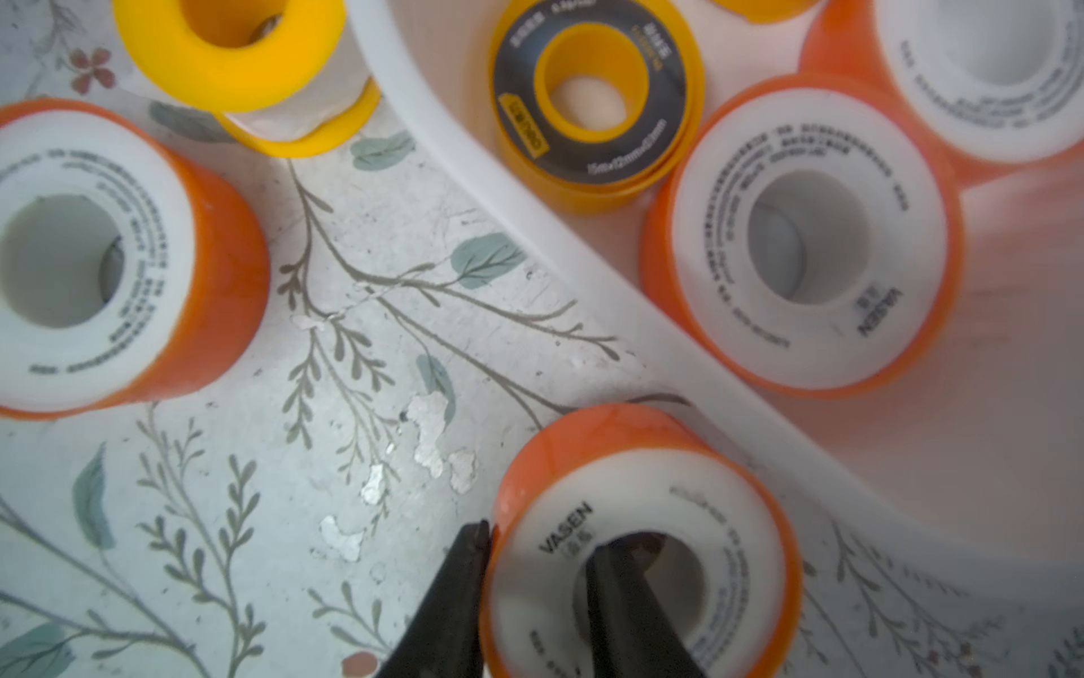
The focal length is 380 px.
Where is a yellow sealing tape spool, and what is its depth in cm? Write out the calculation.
Position in the image: (626, 43)
Endpoints: (493, 107), (703, 107)
Apparent size = 703 − 493 = 210 px
Actual size ≈ 5.4 cm
Distance from the camera = focal length × actual size ÷ apparent size = 380 × 5.4 ÷ 210 = 9.8 cm
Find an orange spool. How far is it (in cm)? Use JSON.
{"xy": [160, 229], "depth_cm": 9.1}
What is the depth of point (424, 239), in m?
0.117
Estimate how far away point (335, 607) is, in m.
0.112
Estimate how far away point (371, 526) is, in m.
0.114
